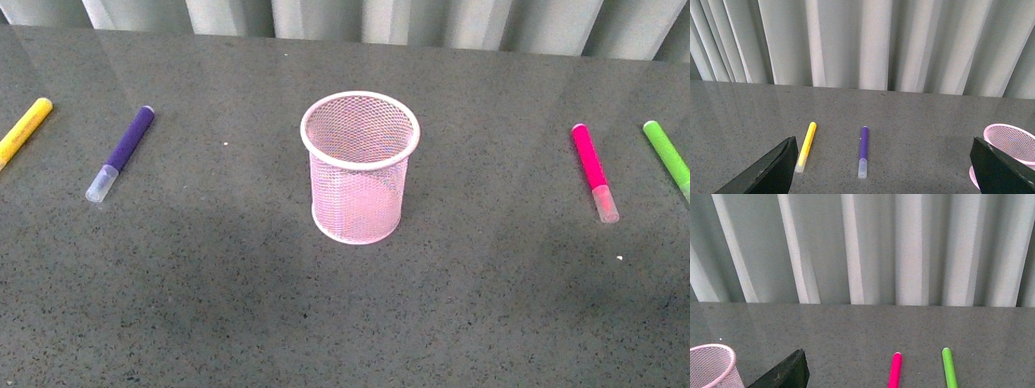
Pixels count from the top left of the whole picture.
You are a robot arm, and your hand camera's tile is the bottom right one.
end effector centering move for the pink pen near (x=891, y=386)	1.4 centimetres left, 25.9 centimetres down.
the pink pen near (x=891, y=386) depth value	42.2 centimetres.
